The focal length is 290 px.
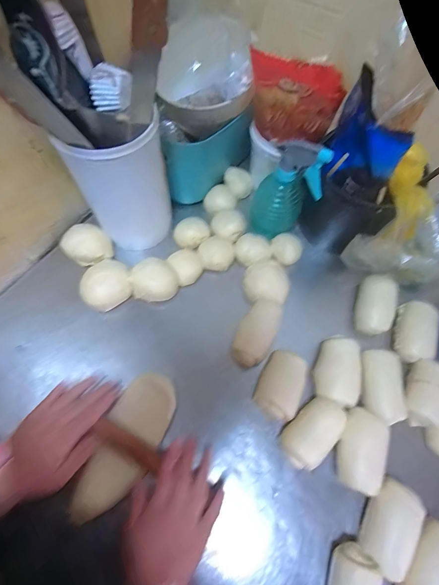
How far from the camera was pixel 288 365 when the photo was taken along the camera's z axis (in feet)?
1.303

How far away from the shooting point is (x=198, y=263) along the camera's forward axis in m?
0.488

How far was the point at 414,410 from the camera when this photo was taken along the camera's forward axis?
40.3 centimetres

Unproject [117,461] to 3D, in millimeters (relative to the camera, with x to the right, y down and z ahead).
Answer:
(-131, 218, 374)

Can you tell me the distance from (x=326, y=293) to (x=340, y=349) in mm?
149

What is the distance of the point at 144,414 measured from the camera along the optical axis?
40.5 cm

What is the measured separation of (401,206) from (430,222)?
0.136 ft

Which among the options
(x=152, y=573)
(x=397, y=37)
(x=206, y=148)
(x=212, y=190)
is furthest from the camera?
(x=212, y=190)

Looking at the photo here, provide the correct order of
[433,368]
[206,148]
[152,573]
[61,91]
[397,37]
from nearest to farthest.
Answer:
[61,91] → [152,573] → [397,37] → [433,368] → [206,148]

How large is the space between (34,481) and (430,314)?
578mm

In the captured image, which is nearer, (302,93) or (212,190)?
(302,93)

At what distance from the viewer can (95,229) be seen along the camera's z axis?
48.7 cm

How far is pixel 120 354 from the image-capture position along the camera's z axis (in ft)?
1.464

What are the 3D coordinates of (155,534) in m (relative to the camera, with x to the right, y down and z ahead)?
(-0.069, 0.261, 0.312)

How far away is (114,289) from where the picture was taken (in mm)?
459

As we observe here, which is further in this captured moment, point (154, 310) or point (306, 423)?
point (154, 310)

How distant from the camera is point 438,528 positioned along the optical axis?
0.354 meters

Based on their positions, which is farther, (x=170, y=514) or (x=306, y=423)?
(x=306, y=423)

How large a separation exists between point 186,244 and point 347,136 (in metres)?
0.286

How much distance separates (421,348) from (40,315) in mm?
587

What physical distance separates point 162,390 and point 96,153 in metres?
0.312

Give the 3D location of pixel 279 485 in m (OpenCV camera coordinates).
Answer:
(0.079, 0.255, 0.382)

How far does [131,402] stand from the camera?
0.405m
